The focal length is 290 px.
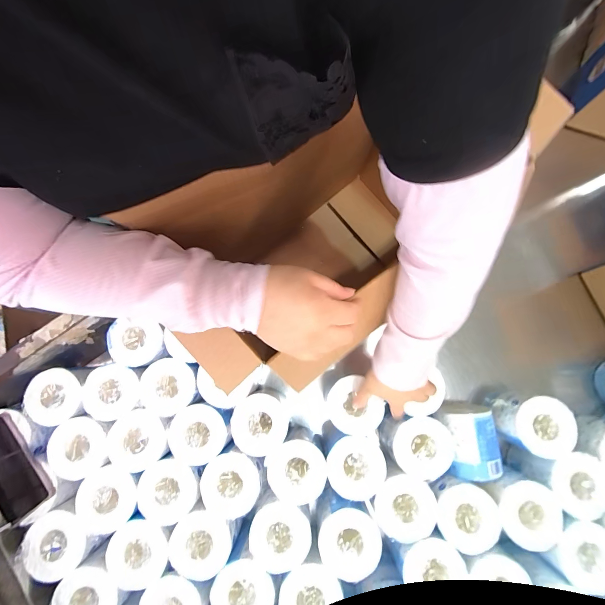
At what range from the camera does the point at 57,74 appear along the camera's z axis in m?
0.132

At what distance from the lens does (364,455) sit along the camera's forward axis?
48.5 centimetres

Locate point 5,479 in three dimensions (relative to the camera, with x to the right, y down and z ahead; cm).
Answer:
(-51.8, 30.9, 50.2)

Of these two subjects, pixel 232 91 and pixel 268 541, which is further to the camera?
pixel 268 541

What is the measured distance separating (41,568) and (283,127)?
719mm

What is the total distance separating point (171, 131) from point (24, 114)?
0.219ft

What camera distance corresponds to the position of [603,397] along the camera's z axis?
1.980 ft

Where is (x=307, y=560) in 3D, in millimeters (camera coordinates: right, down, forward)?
(8, 408, 455)

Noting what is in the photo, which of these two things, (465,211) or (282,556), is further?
(282,556)

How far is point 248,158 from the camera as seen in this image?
202mm

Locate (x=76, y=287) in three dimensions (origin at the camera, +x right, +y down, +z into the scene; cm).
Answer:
(-19.4, -1.3, 24.7)

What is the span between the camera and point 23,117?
0.143 metres

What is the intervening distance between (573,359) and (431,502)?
57.0 cm

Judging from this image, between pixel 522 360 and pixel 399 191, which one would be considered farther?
pixel 522 360

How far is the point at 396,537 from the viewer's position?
0.457m

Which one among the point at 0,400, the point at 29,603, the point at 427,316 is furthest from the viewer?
the point at 0,400

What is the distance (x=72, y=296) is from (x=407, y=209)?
0.295 m

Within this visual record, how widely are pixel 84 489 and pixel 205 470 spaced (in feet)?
0.656

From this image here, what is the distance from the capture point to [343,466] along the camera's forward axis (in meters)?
0.483

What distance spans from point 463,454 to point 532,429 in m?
0.124

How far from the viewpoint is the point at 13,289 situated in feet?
0.786

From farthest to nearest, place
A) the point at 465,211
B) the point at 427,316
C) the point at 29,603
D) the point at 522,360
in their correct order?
the point at 522,360 > the point at 29,603 > the point at 427,316 > the point at 465,211

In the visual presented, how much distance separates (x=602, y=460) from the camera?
482mm
